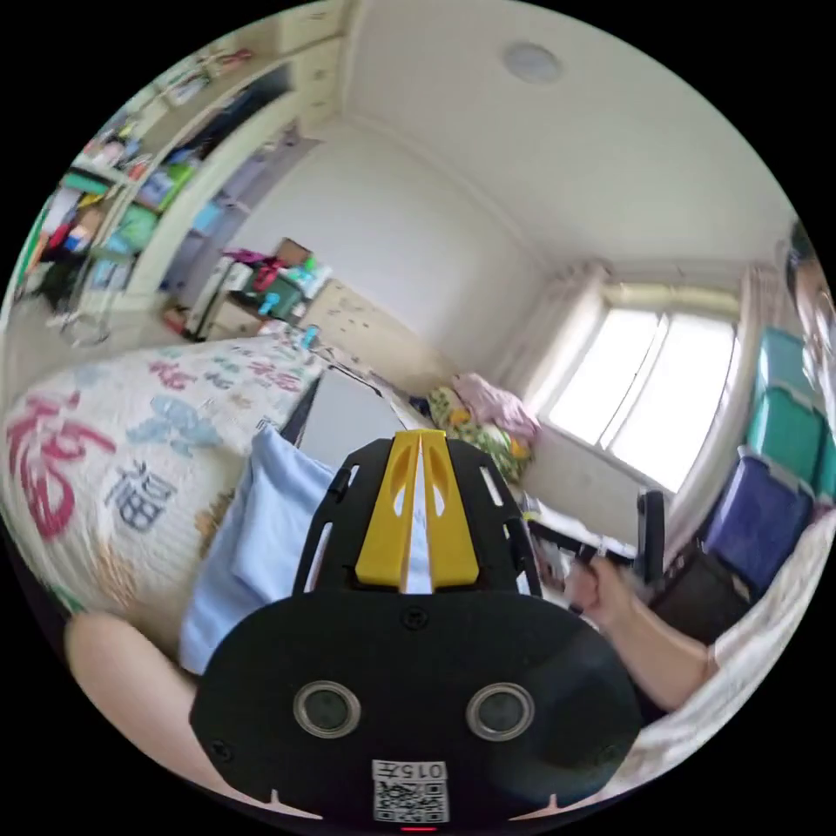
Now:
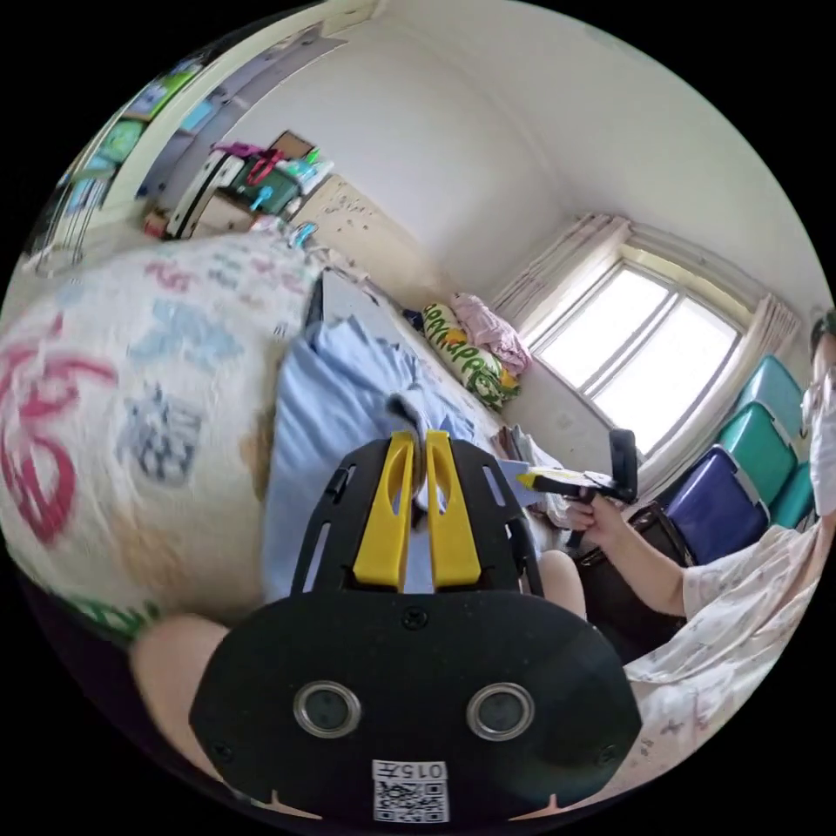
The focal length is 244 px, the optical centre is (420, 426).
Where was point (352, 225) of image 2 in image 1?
[354, 325]
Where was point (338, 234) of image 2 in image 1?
[342, 334]
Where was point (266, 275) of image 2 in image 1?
[262, 376]
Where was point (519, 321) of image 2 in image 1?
[521, 390]
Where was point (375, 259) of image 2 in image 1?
[377, 354]
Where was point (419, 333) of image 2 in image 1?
[426, 417]
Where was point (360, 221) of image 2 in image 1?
[361, 320]
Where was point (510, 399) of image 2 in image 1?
[525, 469]
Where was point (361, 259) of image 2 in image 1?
[365, 356]
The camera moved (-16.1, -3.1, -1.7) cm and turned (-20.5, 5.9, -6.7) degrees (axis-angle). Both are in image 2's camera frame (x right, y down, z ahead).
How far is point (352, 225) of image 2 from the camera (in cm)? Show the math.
Same point in image 1: (354, 325)
Lens distortion: too large to triangulate
Depth ≈ 249.3 cm
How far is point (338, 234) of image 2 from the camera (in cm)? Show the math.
Same point in image 1: (342, 334)
Lens distortion: too large to triangulate
Depth ≈ 249.8 cm
